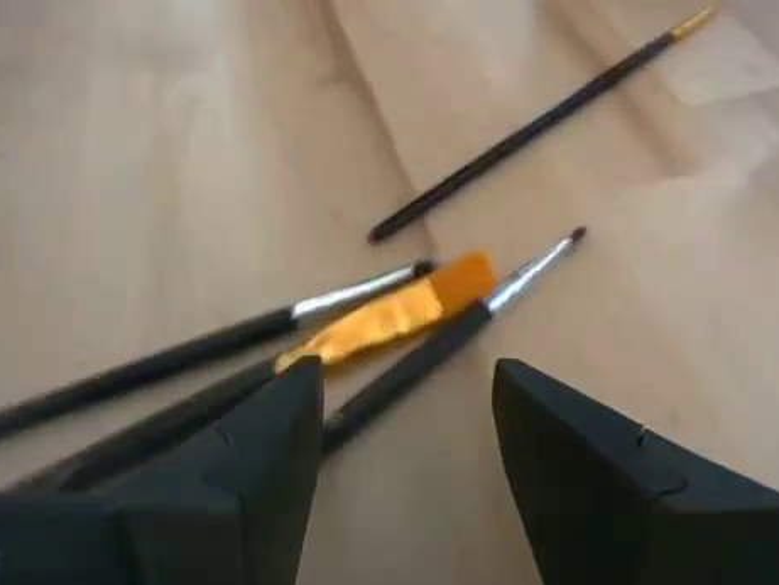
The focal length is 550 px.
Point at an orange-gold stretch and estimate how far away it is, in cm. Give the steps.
Pixel: (424, 303)
Edge pixels: (375, 299), (394, 339)
Size in the image = √((394 - 375)² + (339 - 299)²) = 44 px
True size ≈ 1.1 cm
Depth = focal length × true size / size in the image = 550 × 1.1 / 44 = 13.8 cm
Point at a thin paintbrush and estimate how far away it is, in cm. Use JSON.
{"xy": [649, 51], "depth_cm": 18.3}
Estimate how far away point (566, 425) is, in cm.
7.6
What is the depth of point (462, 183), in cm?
15.6
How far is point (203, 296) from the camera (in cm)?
14.1
